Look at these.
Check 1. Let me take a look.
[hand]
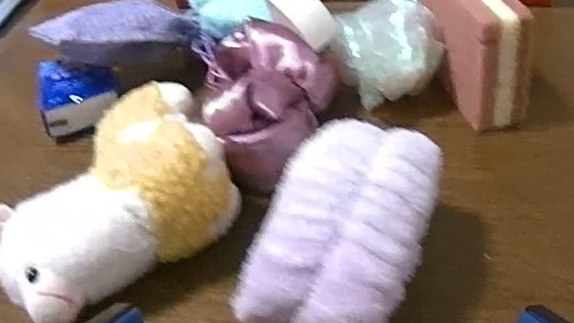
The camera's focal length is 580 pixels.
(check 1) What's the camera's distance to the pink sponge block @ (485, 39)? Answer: 11.1 inches
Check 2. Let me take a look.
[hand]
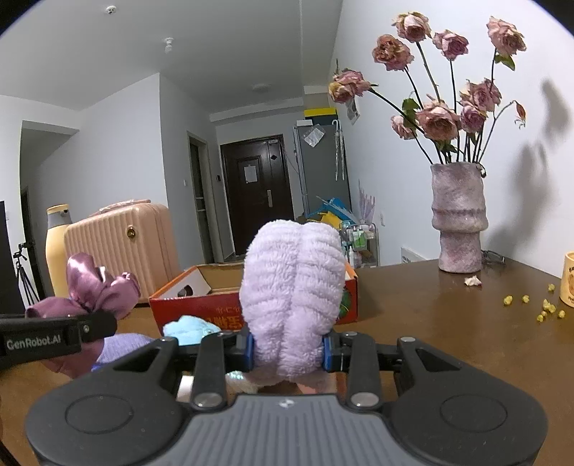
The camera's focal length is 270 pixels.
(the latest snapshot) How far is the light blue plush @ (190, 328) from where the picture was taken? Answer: 13.1 inches
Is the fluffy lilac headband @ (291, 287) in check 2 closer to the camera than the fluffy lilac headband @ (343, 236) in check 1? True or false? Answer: true
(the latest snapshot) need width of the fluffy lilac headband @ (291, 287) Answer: 1.8 inches
